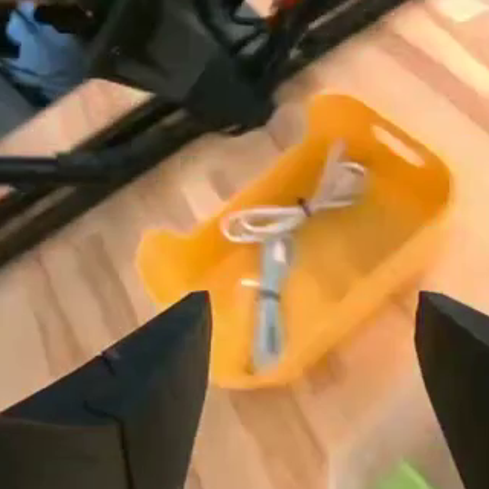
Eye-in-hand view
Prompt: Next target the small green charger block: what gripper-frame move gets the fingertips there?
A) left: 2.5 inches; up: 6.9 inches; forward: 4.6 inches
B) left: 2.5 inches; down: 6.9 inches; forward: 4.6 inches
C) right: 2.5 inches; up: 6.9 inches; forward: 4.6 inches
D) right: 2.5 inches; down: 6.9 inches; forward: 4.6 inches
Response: D)

